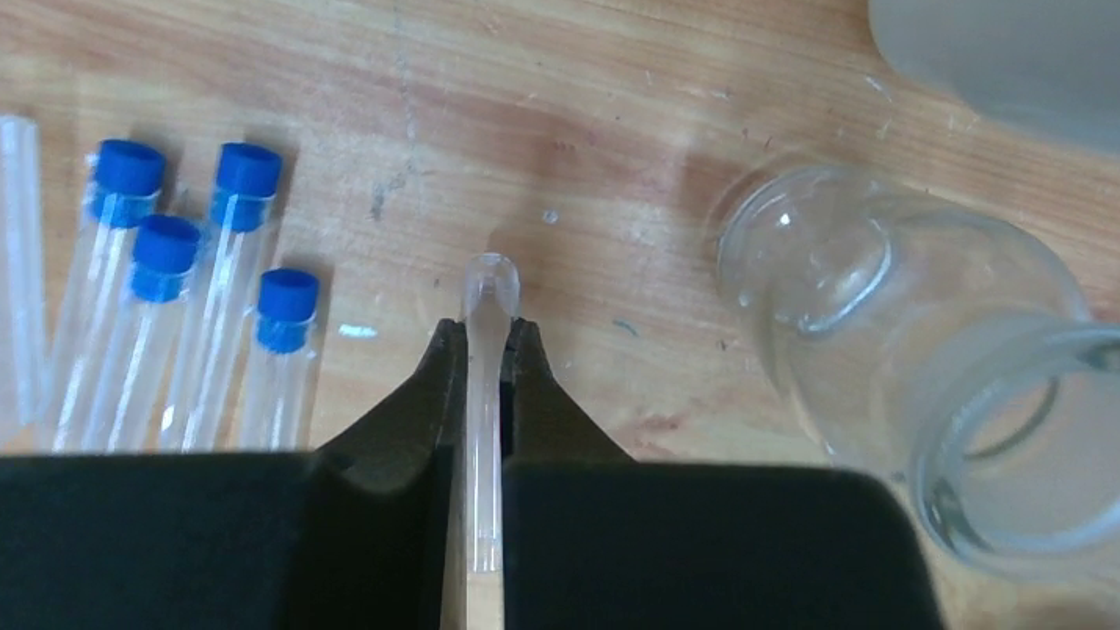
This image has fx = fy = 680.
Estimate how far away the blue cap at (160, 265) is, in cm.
14.5
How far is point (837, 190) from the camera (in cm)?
14.5
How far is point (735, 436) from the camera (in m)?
0.168
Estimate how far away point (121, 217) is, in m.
0.145
